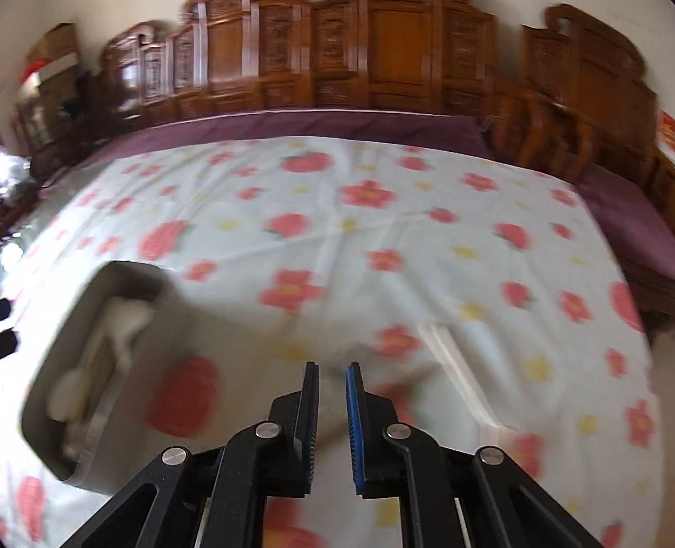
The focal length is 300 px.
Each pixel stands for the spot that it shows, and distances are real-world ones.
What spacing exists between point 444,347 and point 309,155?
37.9cm

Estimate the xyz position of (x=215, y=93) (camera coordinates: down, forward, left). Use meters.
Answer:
(-0.818, 1.088, 0.533)

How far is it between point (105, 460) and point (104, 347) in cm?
14.1

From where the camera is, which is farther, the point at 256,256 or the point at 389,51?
the point at 389,51

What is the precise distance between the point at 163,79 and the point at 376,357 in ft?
5.265

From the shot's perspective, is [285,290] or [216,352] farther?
[285,290]

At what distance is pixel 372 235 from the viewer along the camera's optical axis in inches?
13.00

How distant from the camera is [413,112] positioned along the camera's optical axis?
95.2cm

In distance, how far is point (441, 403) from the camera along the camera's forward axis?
0.201m

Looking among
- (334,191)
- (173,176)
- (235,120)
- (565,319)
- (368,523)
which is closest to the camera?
(368,523)

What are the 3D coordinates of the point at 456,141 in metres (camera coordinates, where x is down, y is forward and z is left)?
(-0.392, 0.769, -0.345)

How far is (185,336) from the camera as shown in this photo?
0.808 feet

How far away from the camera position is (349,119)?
2.961 ft

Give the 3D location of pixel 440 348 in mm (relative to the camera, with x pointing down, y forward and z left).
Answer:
(61, 233, -85)

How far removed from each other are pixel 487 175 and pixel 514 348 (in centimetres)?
31.7

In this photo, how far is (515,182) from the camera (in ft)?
1.373

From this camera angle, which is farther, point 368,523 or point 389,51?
point 389,51

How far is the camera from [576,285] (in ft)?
0.890

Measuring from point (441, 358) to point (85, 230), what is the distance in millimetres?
590

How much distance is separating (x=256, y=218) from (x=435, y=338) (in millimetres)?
253

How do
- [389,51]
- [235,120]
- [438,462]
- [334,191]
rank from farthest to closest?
[235,120] > [389,51] > [334,191] > [438,462]

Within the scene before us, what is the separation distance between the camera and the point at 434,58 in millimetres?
832

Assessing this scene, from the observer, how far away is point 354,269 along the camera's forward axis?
0.296 m
